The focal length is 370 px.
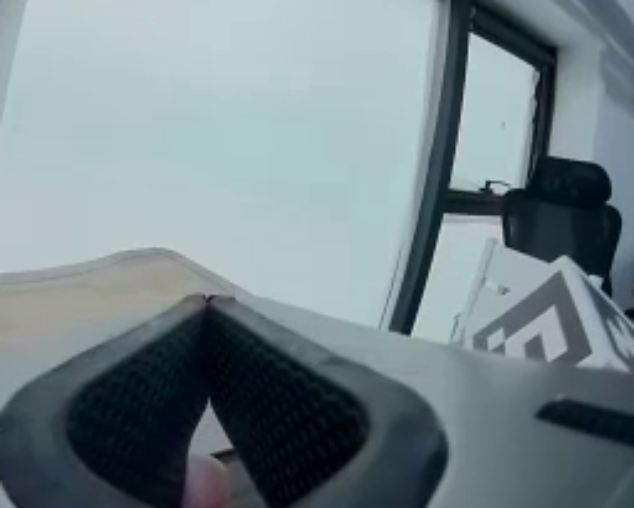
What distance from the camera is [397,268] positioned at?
166.0 centimetres

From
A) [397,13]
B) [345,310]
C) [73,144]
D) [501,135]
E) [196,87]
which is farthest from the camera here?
[501,135]

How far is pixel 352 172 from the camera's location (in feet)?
4.449

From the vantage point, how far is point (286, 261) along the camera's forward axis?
4.380 feet

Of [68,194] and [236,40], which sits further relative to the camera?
[236,40]

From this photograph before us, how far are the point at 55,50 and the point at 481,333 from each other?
141.7 cm

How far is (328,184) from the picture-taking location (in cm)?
131.5

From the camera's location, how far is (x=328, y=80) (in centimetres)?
117.0

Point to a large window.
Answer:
(194, 85)

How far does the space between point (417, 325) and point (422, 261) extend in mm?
365

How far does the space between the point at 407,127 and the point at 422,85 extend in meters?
0.183

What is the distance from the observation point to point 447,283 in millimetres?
1849

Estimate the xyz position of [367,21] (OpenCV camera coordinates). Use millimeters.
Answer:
(224, -791, 1180)

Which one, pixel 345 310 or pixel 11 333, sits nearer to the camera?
pixel 11 333

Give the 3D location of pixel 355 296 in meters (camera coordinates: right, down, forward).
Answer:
(0.152, 0.167, 1.592)

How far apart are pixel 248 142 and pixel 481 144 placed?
1.155 metres

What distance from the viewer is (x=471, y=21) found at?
138.1 cm

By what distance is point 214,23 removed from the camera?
35.14 inches
